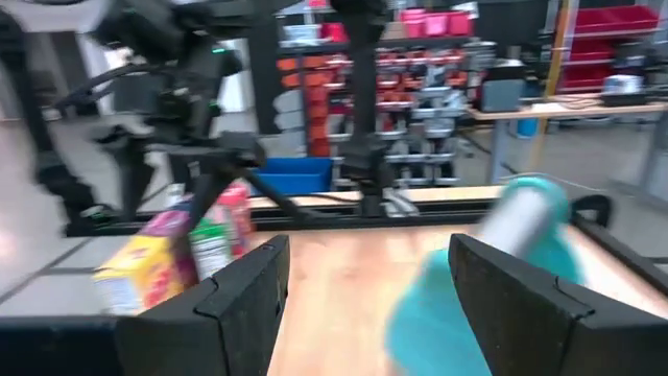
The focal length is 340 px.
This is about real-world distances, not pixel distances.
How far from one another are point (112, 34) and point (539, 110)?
229.8 cm

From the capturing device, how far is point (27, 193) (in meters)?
3.18

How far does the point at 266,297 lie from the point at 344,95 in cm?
223.6

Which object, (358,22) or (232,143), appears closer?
(232,143)

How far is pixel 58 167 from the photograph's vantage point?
63.1cm

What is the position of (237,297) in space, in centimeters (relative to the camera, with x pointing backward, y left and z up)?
(-6.5, 1.9, -2.1)

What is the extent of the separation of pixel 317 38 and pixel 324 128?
0.65 m

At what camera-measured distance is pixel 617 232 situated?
2.12 meters

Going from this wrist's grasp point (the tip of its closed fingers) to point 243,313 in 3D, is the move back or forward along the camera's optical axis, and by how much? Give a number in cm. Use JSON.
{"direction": "back", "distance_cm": 4.1}

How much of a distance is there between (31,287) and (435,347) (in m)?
2.46

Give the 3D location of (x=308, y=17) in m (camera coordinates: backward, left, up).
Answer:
(-2.490, 0.201, 1.276)

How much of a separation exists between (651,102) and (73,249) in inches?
148.35

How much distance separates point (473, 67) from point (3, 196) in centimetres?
416.2

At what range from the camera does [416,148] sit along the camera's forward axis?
2.24 m

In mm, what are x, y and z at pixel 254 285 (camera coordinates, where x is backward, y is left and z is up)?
(-73, 18, -21)

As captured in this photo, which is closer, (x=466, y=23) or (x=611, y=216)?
(x=611, y=216)

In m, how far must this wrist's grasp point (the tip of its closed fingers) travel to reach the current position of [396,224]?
0.55

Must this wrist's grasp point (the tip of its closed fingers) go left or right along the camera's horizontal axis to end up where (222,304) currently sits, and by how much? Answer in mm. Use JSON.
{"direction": "left", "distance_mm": 31}

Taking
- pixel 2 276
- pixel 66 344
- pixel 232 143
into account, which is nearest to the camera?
pixel 66 344

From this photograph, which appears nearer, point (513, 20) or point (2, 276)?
point (2, 276)

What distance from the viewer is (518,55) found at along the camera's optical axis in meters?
4.25

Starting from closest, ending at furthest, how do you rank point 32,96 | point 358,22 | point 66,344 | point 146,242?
point 66,344 < point 146,242 < point 358,22 < point 32,96

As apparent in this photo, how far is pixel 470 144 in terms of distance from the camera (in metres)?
3.95

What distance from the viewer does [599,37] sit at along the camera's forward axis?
156.07 inches

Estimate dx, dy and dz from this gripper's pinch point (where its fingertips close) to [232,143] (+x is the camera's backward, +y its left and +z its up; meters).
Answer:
(-0.211, 0.109, 0.062)

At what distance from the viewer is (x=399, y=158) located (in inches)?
85.81

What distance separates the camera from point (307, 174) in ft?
7.19
